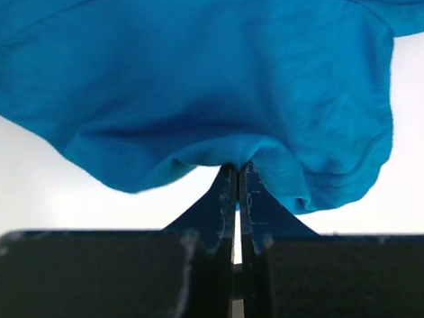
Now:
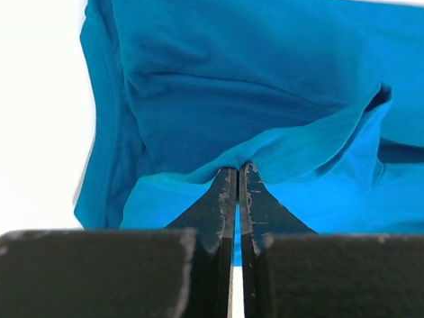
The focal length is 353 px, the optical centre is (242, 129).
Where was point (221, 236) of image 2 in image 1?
on the gripper
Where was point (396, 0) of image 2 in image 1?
out of view
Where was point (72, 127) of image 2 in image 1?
out of view
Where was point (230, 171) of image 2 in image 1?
on the gripper
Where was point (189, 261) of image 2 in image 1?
on the gripper
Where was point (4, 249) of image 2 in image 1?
on the gripper
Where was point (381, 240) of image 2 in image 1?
on the gripper
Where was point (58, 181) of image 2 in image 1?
out of view
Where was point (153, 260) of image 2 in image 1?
on the gripper
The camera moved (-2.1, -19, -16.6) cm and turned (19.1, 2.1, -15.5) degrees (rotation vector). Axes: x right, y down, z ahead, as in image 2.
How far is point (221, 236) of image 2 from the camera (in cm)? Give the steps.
Same point in image 1: it moves with the camera, so can't triangulate
Estimated depth: about 7.5 cm
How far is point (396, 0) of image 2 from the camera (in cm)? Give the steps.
Same point in image 1: out of view, so can't triangulate
Estimated depth: about 27.3 cm
